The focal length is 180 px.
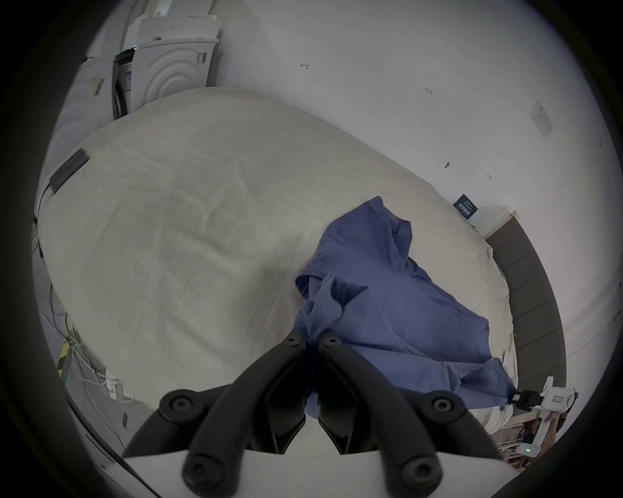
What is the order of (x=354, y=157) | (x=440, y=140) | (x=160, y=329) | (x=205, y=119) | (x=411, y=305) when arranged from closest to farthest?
1. (x=160, y=329)
2. (x=411, y=305)
3. (x=205, y=119)
4. (x=354, y=157)
5. (x=440, y=140)

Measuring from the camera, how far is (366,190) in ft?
1.645

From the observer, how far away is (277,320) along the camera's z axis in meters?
0.230

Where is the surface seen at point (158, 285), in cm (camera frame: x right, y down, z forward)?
(-20.6, 4.7, 18.7)

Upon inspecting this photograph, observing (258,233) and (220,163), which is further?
(220,163)

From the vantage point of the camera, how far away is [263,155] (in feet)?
1.357

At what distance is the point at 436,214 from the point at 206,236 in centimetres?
80.9

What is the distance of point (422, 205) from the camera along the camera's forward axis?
2.092 feet

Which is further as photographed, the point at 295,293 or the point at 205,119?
the point at 205,119

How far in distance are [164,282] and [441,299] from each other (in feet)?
1.720

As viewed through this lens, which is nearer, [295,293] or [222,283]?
[222,283]

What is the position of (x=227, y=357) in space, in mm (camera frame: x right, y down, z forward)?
(-101, 129, 181)

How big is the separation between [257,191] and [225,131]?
0.287m

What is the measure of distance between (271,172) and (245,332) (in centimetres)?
33.1

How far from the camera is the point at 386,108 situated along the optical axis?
73.2cm

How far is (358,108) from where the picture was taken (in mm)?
782

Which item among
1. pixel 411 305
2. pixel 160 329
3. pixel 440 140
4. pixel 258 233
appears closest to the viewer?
pixel 160 329

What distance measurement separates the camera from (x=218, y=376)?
164mm

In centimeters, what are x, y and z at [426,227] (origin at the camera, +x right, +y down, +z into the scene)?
(38.8, -7.7, 54.3)

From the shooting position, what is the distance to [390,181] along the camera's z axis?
0.630 meters

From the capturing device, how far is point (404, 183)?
2.276 feet

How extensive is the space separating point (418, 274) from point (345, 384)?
370mm

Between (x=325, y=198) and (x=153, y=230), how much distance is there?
1.136ft
